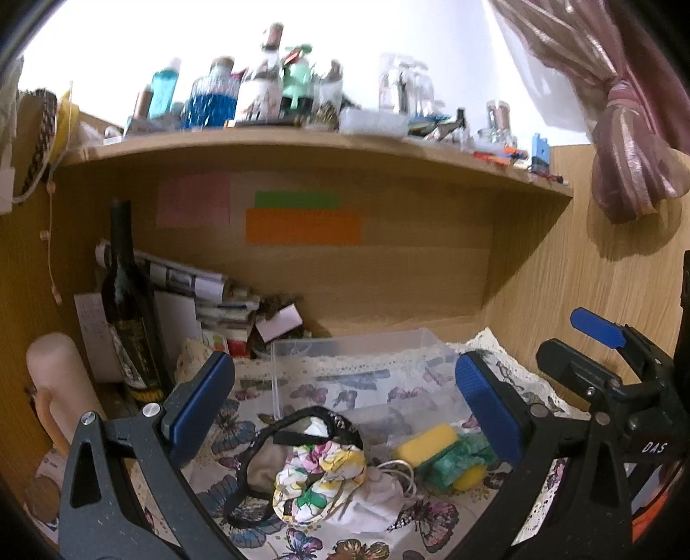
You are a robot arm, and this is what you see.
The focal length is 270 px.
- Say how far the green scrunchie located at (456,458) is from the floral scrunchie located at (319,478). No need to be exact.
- Somewhere around 5 inches.
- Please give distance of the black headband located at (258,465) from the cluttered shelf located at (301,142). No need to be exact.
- Around 12 inches.
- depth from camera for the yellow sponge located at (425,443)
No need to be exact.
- It's 8 inches away.
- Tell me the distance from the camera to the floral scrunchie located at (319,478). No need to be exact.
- 7 inches.
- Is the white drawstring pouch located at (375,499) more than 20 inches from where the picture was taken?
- No.
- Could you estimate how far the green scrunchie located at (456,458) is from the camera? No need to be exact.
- It's about 8 inches away.
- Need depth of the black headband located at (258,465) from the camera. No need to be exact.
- I'd say 7 inches.
